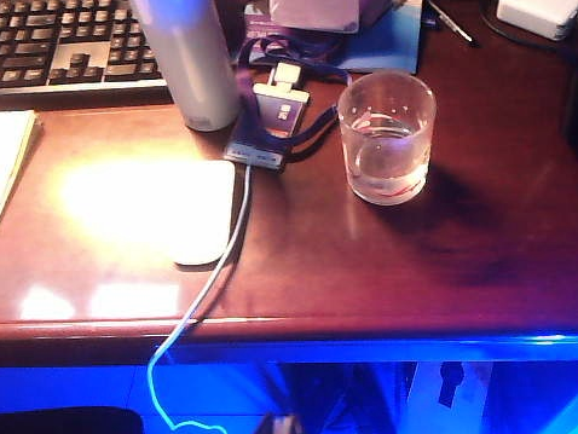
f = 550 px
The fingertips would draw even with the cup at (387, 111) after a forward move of 15.9 inches.
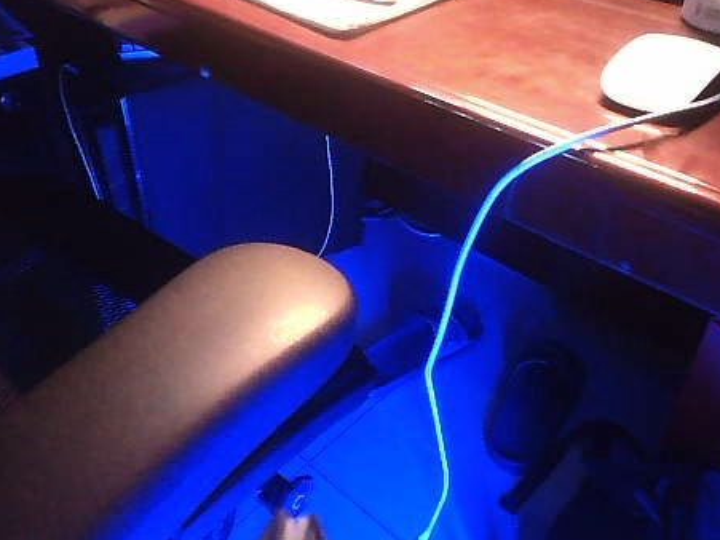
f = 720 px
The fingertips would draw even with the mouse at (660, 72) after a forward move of 14.8 inches.
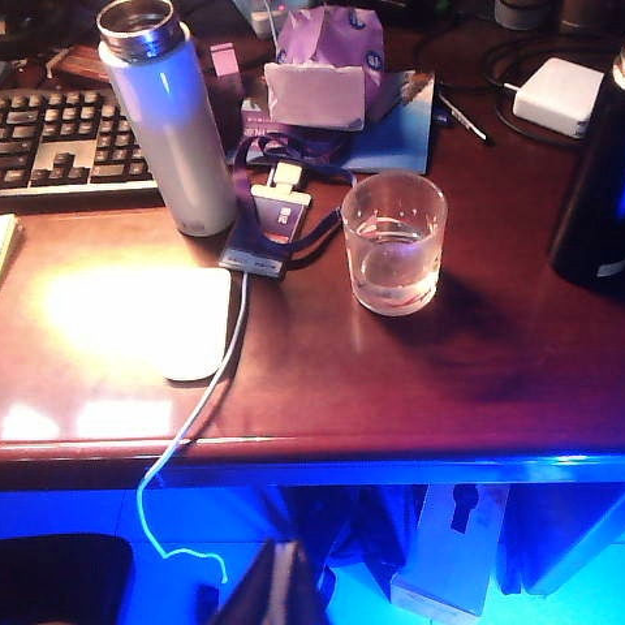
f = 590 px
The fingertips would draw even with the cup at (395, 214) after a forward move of 15.9 inches.
